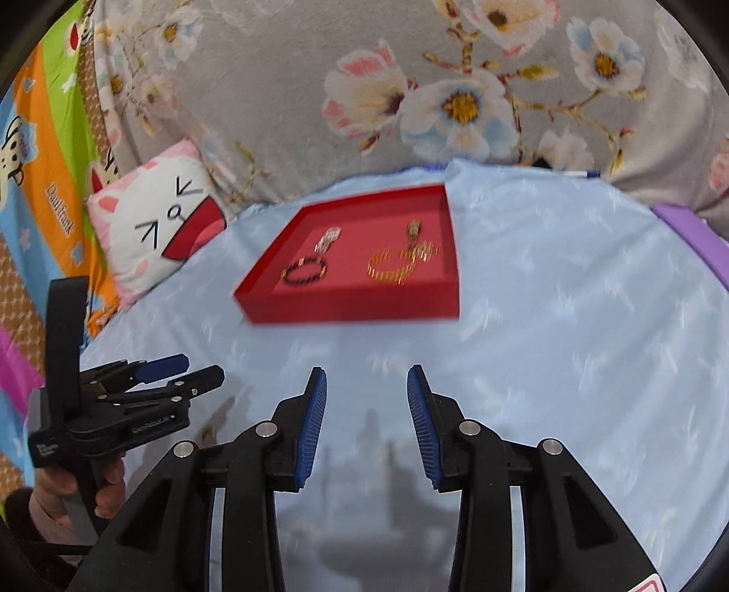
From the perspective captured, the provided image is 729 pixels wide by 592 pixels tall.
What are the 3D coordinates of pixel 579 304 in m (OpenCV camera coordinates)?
(0.211, -0.002, 0.222)

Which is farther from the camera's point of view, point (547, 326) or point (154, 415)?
point (547, 326)

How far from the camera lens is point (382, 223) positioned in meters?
0.429

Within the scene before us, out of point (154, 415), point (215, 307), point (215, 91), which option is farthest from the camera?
point (215, 91)

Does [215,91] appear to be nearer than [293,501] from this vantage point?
No

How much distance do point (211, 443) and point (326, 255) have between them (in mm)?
290

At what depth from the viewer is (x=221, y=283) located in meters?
0.429

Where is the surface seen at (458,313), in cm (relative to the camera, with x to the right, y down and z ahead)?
(8.4, 0.6, 24.9)

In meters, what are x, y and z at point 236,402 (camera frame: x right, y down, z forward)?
(-0.125, 0.092, 0.238)

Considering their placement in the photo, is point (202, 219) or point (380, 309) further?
point (202, 219)

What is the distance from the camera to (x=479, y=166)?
443mm

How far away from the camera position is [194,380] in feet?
0.569

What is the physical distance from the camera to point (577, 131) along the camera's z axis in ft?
1.091

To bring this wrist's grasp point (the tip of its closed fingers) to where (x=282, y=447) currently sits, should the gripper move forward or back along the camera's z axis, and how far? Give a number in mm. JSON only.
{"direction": "back", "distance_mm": 56}

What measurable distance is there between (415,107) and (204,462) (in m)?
0.553

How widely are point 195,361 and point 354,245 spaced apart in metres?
0.270

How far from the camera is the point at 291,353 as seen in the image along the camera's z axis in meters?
0.273

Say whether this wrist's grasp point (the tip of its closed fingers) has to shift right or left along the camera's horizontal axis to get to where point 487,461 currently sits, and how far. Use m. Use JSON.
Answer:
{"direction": "right", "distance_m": 0.031}

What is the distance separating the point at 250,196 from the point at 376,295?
1.895 feet

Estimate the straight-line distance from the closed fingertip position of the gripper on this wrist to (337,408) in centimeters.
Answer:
9.9

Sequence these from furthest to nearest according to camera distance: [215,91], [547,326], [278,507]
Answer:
[215,91], [547,326], [278,507]

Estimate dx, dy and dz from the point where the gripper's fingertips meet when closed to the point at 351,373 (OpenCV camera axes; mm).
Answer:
(-14, 21, 109)

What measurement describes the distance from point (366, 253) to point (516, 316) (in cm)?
21.5

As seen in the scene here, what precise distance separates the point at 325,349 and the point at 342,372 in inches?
1.38

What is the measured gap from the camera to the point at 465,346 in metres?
0.230

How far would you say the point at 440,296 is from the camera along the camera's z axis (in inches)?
9.39

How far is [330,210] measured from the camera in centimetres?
45.4
